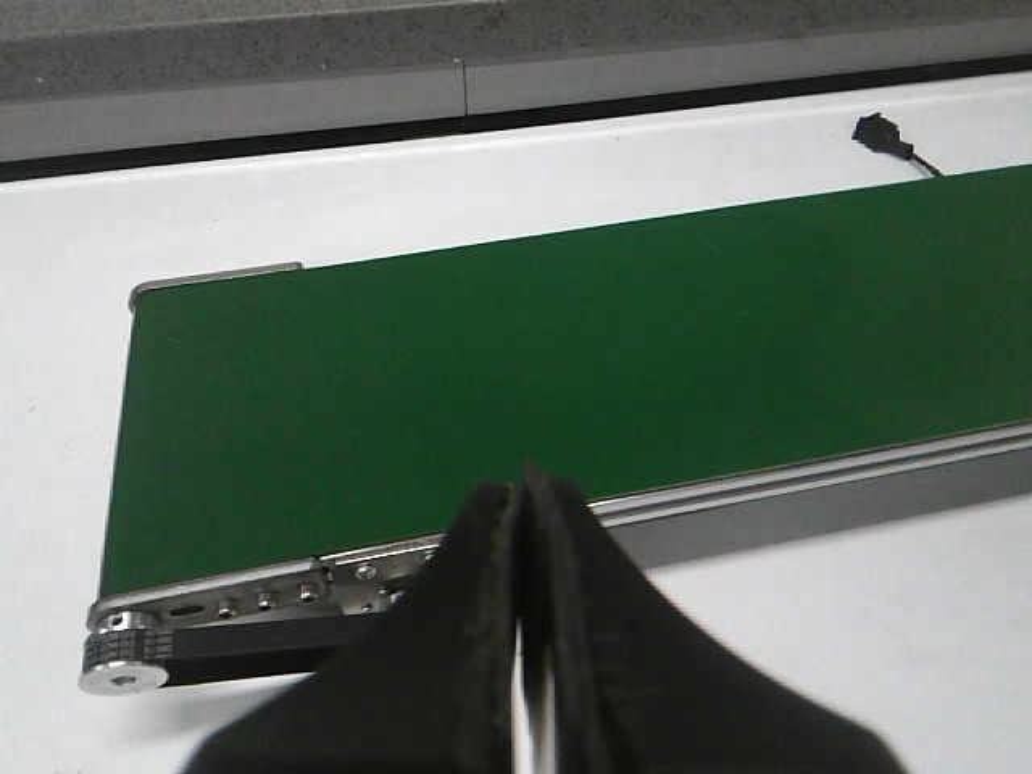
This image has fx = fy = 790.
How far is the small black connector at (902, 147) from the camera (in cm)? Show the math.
Real span ≈ 6.1 cm
Endpoints: (857, 121), (938, 169)
Span in pixels = sqrt((938 - 857)^2 + (169 - 121)^2) = 94 px
Depth = focal length * real span / span in pixels = 790 * 6.1 / 94 = 51.3 cm
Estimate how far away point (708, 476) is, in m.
0.310
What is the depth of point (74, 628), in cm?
34.1
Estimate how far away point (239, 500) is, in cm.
30.3
